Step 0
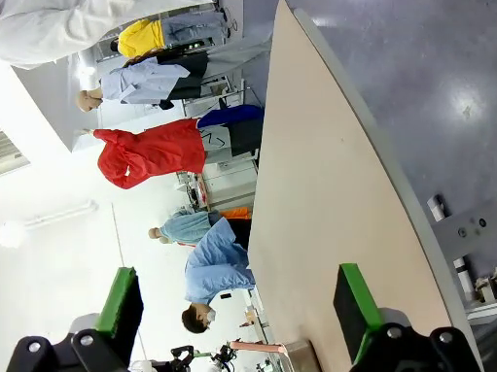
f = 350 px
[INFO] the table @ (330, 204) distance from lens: 40 centimetres.
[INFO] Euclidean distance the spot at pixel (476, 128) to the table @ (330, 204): 92 centimetres.
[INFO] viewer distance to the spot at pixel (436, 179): 127 centimetres.
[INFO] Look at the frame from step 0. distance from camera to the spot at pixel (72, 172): 482 centimetres.
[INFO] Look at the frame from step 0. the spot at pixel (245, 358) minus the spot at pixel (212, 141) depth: 162 centimetres.
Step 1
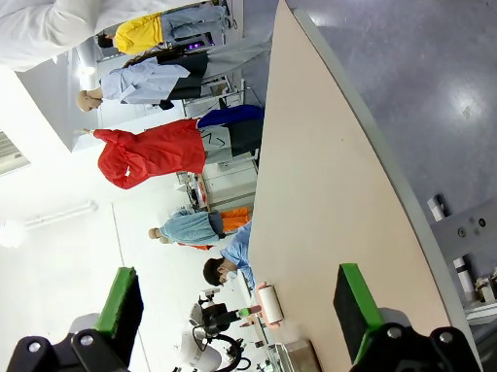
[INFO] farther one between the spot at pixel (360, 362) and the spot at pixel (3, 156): The spot at pixel (3, 156).
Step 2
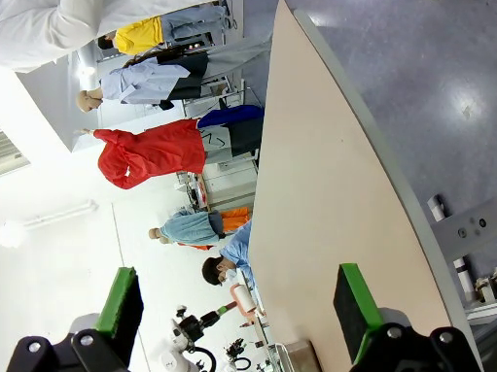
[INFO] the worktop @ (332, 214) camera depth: 40 centimetres.
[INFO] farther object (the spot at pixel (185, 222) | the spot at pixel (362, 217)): The spot at pixel (185, 222).
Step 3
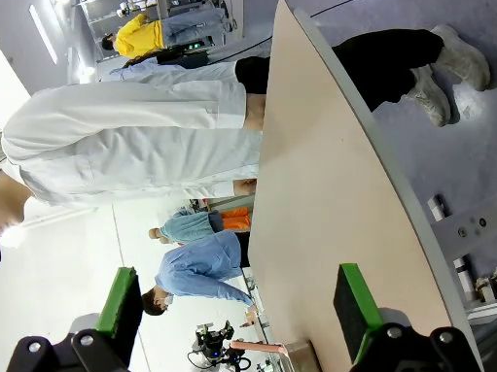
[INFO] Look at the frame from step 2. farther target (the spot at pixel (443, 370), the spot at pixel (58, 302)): The spot at pixel (58, 302).
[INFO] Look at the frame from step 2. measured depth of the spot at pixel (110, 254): 485 centimetres.
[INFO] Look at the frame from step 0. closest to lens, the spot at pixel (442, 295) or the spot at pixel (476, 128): The spot at pixel (442, 295).
